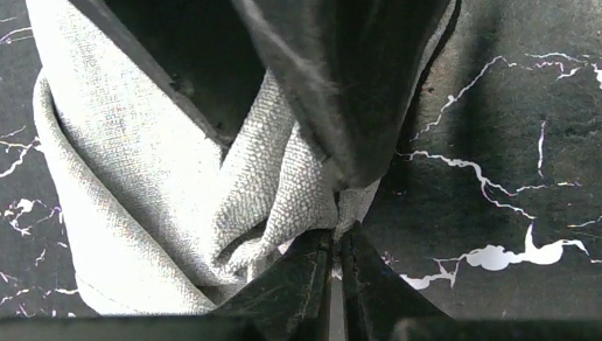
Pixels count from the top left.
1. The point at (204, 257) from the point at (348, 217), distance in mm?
53 millimetres
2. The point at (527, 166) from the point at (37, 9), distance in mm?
164 millimetres
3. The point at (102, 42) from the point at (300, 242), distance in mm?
100 millimetres
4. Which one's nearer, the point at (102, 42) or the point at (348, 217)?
the point at (348, 217)
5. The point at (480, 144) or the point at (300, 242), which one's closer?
the point at (300, 242)
